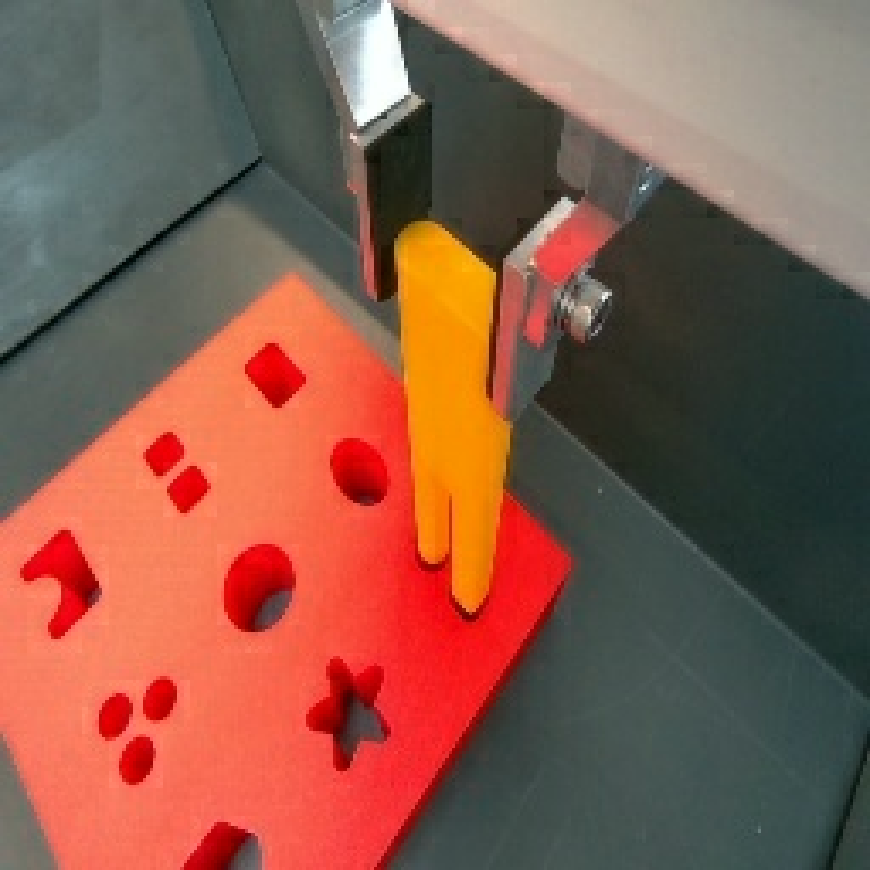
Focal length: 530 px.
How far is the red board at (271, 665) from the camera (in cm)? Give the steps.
Real span ≈ 23.5 cm
Edge pixels: (75, 461), (414, 814)
Span in the image = √((414 − 75)² + (814 − 461)²) = 489 px
Depth = focal length × real span / span in the image = 530 × 23.5 / 489 = 25.5 cm
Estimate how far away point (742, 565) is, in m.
0.32
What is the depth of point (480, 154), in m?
0.32
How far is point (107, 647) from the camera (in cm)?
25.7
